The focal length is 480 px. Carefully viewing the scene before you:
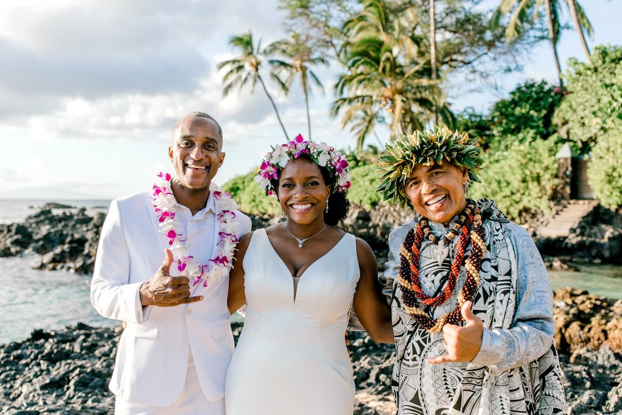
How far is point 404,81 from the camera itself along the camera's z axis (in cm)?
2238

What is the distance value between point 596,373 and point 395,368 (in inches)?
199

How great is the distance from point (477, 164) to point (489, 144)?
844 inches

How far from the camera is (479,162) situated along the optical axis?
9.27 ft

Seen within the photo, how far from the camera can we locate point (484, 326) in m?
2.41

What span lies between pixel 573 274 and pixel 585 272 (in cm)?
64

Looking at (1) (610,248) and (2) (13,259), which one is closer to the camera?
(1) (610,248)

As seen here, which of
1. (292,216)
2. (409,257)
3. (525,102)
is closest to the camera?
(409,257)

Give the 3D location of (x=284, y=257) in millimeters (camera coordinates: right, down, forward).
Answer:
(-180, 339, 3287)

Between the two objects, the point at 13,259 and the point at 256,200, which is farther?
the point at 256,200

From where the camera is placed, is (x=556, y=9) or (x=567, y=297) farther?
(x=556, y=9)

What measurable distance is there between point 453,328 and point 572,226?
18097mm

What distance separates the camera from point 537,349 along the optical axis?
2.33m

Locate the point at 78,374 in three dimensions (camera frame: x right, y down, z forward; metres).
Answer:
(-3.35, 2.40, 6.95)

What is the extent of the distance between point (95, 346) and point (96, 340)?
45 cm

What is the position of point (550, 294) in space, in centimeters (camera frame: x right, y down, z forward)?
(122, 44, 246)

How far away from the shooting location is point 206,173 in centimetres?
316

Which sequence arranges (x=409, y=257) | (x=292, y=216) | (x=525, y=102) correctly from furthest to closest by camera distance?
(x=525, y=102)
(x=292, y=216)
(x=409, y=257)

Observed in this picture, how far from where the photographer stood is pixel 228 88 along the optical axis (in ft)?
108

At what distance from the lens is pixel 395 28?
24.9 metres

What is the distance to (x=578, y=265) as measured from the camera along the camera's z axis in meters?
17.0

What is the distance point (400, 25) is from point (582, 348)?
22244 millimetres

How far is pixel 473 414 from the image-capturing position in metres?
2.43
